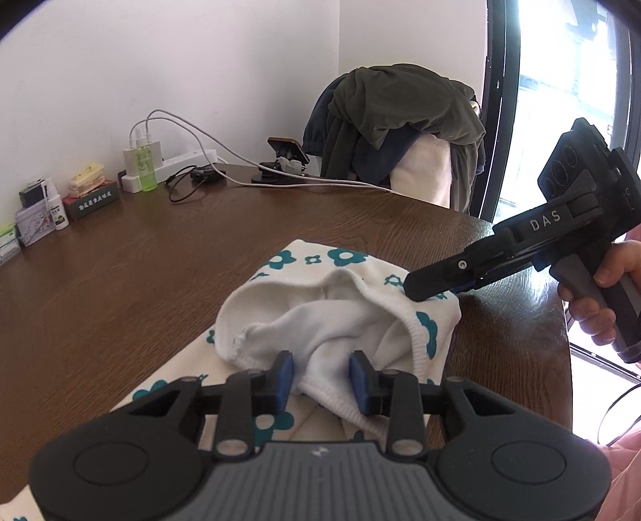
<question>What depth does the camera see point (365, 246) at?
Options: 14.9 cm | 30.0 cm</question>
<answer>30.0 cm</answer>
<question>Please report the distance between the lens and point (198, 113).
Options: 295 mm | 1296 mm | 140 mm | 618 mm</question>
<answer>618 mm</answer>
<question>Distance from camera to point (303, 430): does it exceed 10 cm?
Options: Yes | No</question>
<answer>Yes</answer>
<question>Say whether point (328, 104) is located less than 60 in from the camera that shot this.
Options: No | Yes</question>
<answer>Yes</answer>
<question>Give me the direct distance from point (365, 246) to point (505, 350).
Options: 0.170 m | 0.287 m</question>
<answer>0.170 m</answer>
